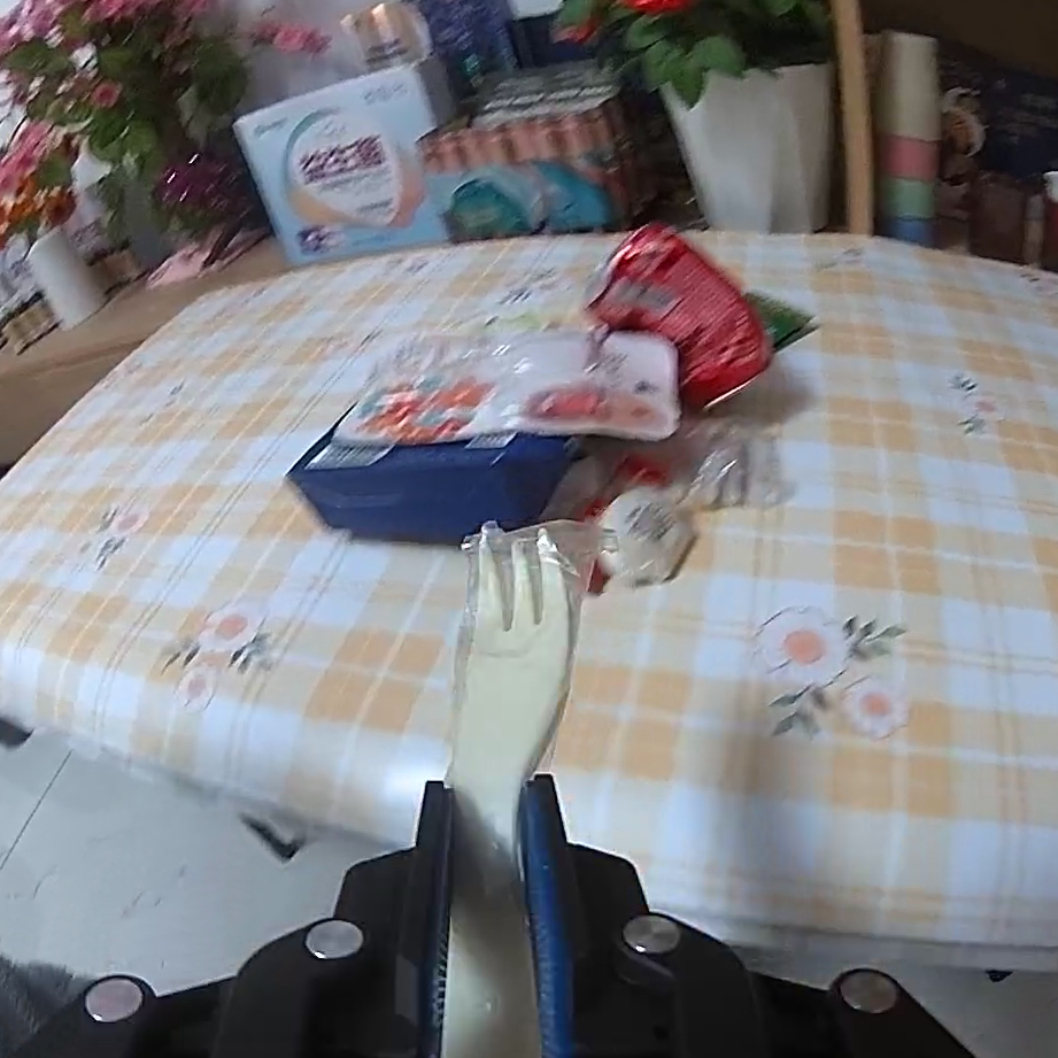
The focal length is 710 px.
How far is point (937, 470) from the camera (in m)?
0.307
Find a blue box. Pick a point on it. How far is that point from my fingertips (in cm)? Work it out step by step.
Where the fingertips would meet: at (491, 825), depth ≈ 12.9 cm
Blue box: at (435, 492), depth ≈ 30.8 cm
Ahead = object depth − fingertip depth = 30.8 − 12.9 = 17.9 cm
Right of the fingertips ≈ -2.3 cm
Down from the fingertips ≈ -9.7 cm
Straight-line distance = √(ahead² + right² + down²) = √(17.9² + (-2.3)² + (-9.7)²) = 20.5 cm
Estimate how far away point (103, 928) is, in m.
0.788
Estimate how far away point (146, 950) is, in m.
0.757
